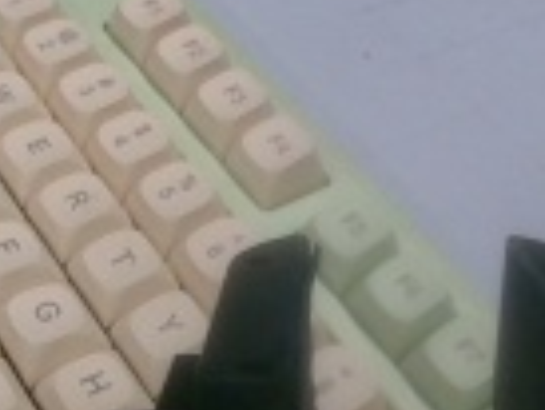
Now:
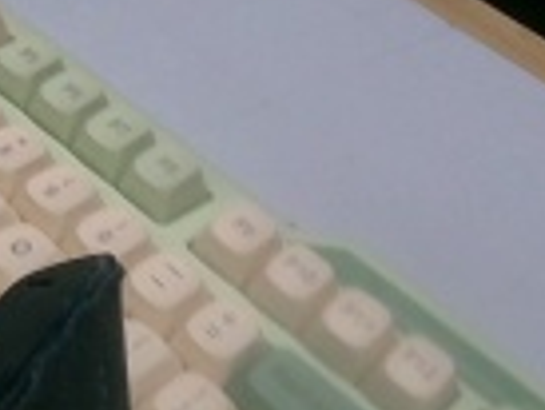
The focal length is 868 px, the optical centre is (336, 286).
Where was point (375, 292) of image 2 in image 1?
out of view
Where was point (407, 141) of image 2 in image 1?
out of view
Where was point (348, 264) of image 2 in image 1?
out of view
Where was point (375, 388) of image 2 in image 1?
out of view
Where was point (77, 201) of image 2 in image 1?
out of view
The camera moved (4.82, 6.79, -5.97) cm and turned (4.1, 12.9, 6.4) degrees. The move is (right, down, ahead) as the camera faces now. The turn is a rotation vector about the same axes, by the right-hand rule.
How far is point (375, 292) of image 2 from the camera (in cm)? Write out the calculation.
Same point in image 1: out of view, so can't triangulate
Depth ≈ 23.0 cm
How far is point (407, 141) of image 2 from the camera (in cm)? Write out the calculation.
Same point in image 1: out of view, so can't triangulate
Depth ≈ 35.0 cm
